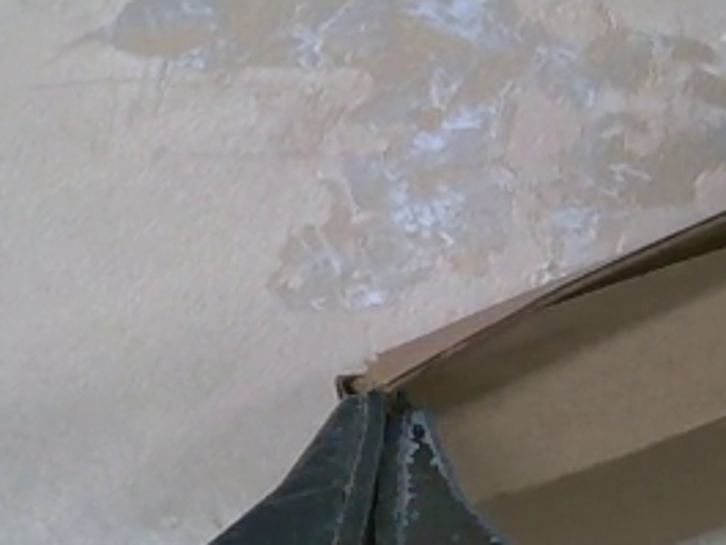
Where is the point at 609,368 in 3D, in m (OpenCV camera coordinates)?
(0.036, 0.014, 0.155)

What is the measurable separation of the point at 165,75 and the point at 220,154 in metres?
0.028

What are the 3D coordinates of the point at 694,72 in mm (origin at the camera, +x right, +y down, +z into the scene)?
(85, -51, 267)

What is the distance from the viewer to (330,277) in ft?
0.835

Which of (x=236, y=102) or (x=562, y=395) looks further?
(x=236, y=102)

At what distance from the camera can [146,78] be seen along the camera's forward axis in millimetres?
278

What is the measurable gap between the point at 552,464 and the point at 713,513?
68 mm

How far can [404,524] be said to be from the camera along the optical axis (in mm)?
101

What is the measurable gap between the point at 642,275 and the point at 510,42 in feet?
0.423

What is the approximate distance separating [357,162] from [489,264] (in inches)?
1.64

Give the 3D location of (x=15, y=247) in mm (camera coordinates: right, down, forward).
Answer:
(-83, -6, 264)

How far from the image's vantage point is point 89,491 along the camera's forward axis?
0.793 ft

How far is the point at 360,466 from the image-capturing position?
4.69 inches

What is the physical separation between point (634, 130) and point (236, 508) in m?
0.131

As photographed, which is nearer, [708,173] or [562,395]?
[562,395]

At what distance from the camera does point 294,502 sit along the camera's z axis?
0.108m

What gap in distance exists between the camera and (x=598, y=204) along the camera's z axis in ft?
0.840

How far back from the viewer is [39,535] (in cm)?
23.9

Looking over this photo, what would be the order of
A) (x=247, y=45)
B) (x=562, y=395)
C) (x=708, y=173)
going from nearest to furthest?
(x=562, y=395)
(x=708, y=173)
(x=247, y=45)

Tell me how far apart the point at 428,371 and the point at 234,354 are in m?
0.105

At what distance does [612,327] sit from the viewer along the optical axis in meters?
0.157

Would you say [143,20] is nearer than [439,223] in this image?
No

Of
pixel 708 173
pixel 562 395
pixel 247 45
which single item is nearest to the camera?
pixel 562 395
